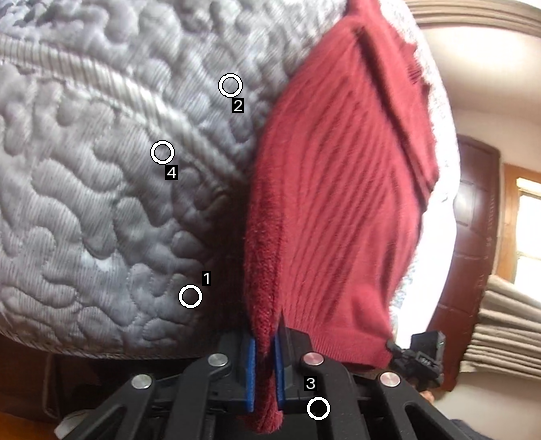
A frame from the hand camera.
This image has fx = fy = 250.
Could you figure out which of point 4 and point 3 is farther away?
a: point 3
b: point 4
b
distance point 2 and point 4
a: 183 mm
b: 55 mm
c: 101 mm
b
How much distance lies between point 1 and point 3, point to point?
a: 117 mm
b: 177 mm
a
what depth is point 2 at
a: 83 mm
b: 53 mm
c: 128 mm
c
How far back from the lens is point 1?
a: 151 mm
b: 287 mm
a
